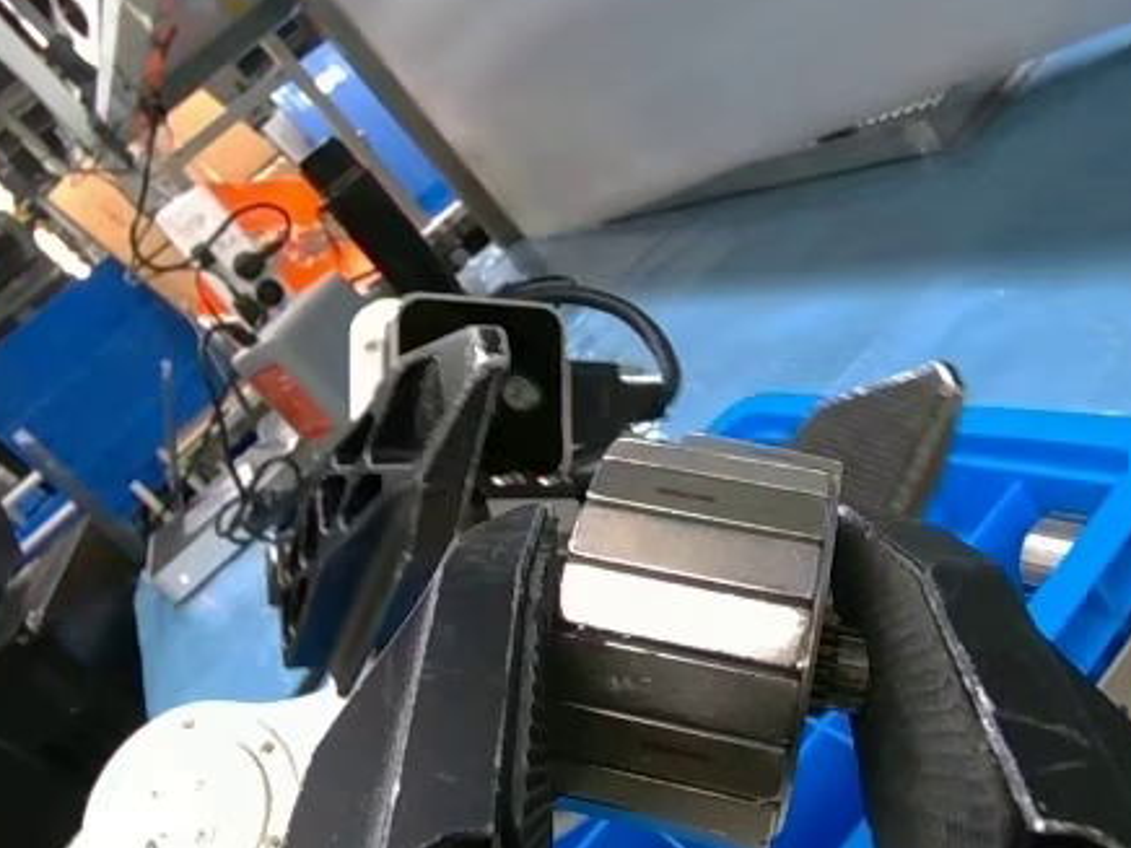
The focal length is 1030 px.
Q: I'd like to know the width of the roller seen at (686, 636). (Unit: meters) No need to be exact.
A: 0.02 metres.
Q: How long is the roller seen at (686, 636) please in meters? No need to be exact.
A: 0.03 metres.
